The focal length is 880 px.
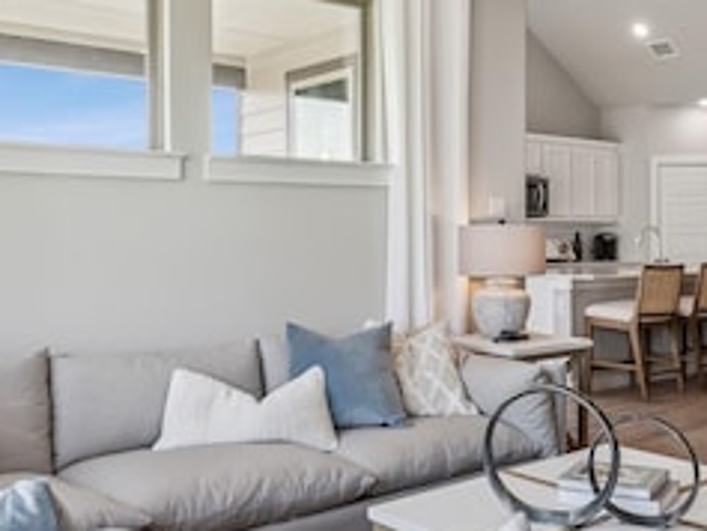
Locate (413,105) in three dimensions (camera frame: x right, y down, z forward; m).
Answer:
(0.30, -0.76, 4.17)

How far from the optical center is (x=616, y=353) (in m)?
7.00

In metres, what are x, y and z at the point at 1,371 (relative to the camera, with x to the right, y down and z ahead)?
(-1.07, 0.32, 3.00)

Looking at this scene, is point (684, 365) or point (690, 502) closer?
point (690, 502)

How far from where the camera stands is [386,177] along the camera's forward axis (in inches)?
166

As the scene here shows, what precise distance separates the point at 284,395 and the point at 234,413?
173mm

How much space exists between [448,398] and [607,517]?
1.33 m

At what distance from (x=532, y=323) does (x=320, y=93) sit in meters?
3.08

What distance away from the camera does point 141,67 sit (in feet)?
12.2

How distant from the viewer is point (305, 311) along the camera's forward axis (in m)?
4.03

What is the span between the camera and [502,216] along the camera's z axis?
4.50 metres

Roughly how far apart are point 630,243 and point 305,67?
617 centimetres

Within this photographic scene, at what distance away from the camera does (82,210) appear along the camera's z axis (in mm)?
3507

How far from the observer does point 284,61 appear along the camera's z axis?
4088mm

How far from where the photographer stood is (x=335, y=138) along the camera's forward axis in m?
4.21

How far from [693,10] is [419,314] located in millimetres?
4843

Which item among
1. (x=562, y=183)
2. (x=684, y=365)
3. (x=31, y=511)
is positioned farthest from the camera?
(x=562, y=183)

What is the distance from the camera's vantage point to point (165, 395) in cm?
316

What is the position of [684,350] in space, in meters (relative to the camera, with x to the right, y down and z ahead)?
(2.74, 0.70, 6.95)

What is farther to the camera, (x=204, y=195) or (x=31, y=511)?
(x=204, y=195)

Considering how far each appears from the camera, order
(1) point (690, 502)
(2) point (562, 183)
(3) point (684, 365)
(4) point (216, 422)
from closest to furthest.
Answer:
(1) point (690, 502), (4) point (216, 422), (3) point (684, 365), (2) point (562, 183)

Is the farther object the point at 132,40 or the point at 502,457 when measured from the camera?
the point at 132,40

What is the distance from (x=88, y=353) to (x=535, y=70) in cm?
672
